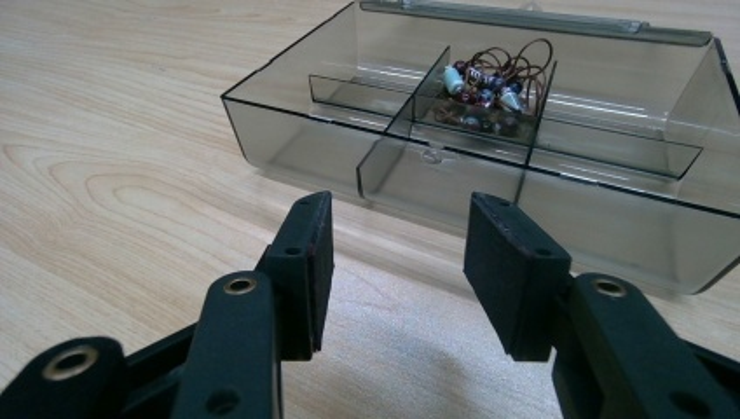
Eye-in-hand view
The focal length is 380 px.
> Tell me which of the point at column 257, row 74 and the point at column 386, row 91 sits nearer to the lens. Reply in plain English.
The point at column 257, row 74 is nearer the lens.
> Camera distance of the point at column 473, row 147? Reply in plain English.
19.2 cm or so.
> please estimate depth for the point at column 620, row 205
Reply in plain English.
10.8 cm, roughly.
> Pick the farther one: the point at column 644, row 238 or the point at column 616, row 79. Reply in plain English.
The point at column 616, row 79 is the farther one.
